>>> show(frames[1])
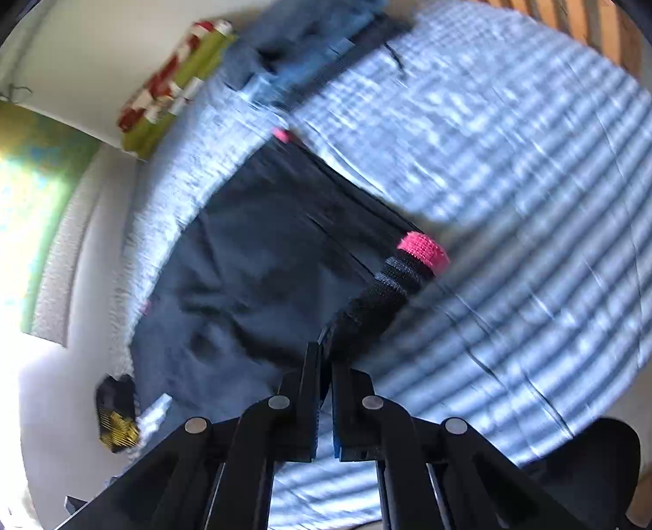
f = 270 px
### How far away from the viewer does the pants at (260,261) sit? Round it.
about 29 cm

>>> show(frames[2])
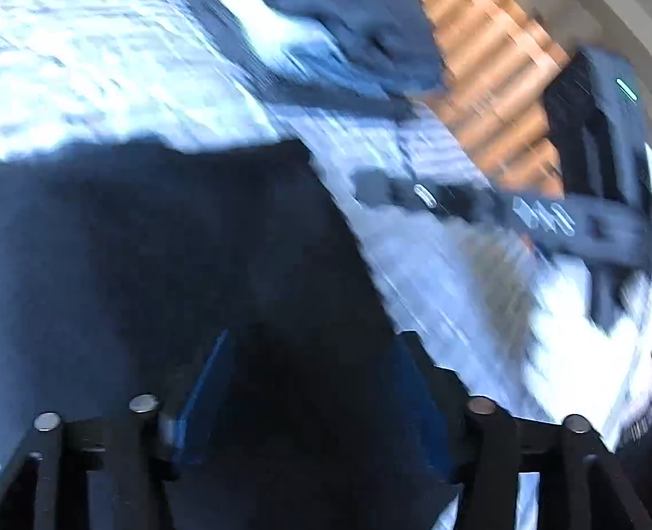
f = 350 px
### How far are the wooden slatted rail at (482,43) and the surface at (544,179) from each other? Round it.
about 26 cm

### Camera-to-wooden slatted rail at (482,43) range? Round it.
about 47 cm

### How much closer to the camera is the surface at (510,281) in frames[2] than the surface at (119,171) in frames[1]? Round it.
101 cm

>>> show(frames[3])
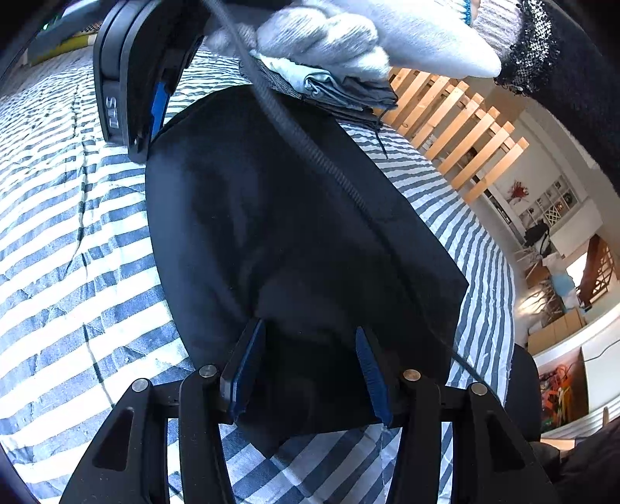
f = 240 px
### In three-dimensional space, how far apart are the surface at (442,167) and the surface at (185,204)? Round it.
about 58 cm

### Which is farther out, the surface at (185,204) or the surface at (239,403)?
the surface at (185,204)

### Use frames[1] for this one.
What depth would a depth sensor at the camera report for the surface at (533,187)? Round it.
about 15 cm

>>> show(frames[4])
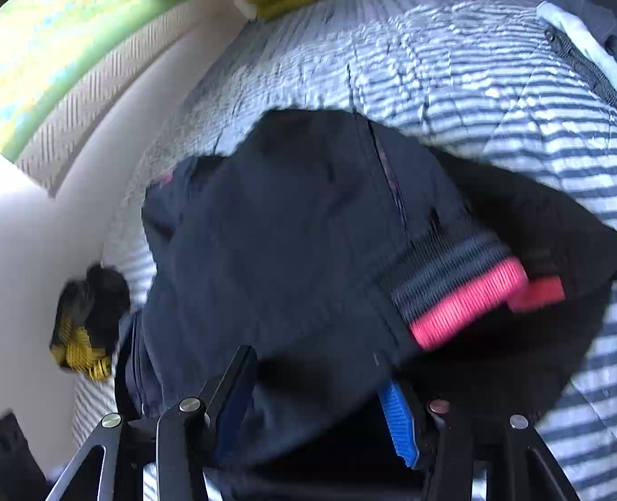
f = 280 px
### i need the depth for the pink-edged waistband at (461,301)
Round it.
about 8 cm

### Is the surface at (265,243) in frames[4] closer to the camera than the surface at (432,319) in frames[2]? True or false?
true

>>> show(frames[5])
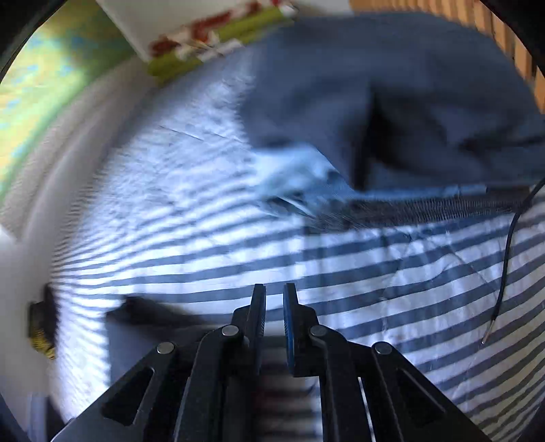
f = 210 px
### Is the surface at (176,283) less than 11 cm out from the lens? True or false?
false

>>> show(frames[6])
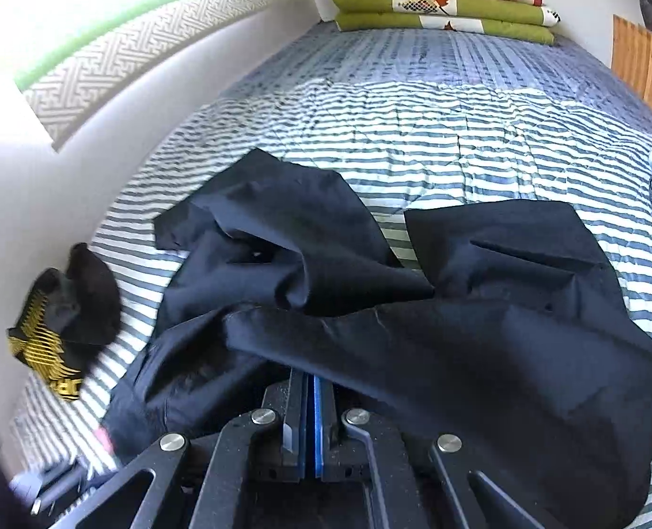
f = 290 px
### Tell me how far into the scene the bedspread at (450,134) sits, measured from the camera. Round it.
about 35 cm

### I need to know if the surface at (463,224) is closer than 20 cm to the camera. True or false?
false

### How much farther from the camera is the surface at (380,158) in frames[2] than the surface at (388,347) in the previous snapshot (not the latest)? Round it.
27 cm

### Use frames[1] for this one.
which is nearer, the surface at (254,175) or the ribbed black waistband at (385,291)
the ribbed black waistband at (385,291)

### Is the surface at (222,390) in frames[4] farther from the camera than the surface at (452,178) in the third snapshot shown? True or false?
false

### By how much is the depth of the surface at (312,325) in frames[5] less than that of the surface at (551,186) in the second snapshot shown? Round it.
39 cm

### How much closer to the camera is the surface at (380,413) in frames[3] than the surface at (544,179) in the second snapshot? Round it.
41 cm

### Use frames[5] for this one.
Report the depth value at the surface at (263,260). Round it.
about 17 cm

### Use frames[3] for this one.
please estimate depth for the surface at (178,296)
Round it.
about 11 cm

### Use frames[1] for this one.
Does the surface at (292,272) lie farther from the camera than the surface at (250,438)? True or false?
true

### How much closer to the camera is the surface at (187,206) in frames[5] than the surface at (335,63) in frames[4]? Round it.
11 cm

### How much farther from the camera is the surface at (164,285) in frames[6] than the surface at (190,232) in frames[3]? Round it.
21 cm

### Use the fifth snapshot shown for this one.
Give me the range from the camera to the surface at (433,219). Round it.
about 13 cm

